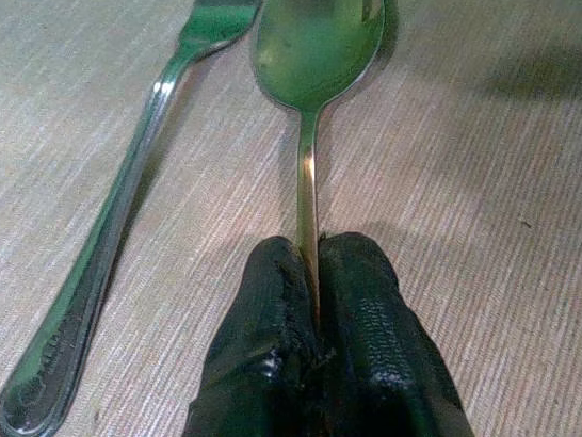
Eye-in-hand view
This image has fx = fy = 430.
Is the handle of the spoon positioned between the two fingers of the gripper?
Yes, the spoon's handle lies between the two gripper fingers.

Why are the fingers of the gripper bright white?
The gripper's fingers are not white; they are black or very dark in colour.

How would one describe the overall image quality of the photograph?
The photograph is somewhat grainy and soft, although the main objects remain recognisable.

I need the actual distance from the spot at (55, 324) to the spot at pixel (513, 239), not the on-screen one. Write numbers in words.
one hundred sixteen millimetres

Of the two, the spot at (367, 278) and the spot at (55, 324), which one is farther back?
the spot at (55, 324)

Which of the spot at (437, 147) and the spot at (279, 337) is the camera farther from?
the spot at (437, 147)

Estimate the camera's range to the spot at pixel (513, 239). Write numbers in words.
one hundred six millimetres

